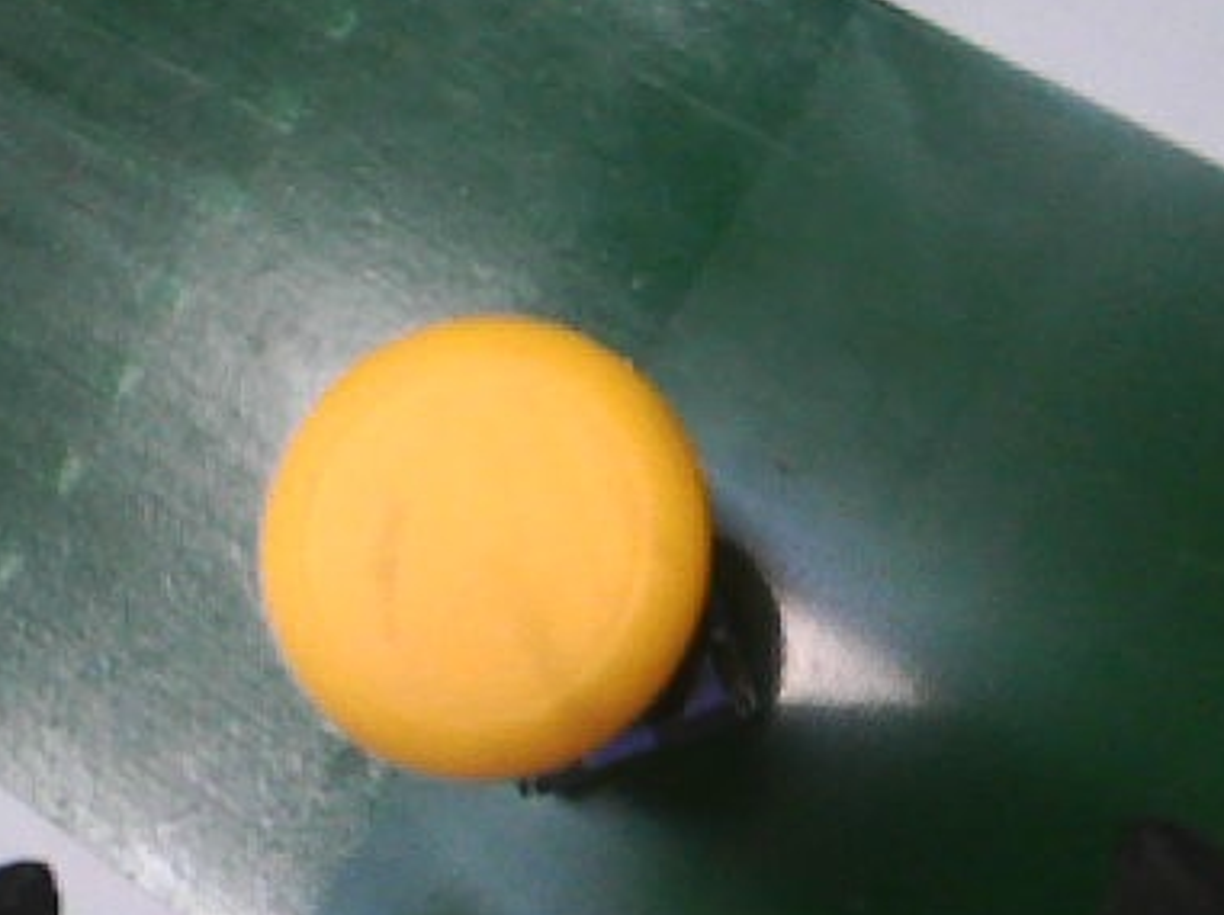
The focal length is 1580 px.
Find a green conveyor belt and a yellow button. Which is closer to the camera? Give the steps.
Green conveyor belt: at (8, 139), depth ≈ 22.3 cm
Yellow button: at (486, 524), depth ≈ 13.9 cm
Depths: 13.9 < 22.3
Closer to the camera: yellow button
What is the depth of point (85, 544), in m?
0.213
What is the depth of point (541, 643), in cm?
13.6
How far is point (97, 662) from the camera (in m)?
0.210
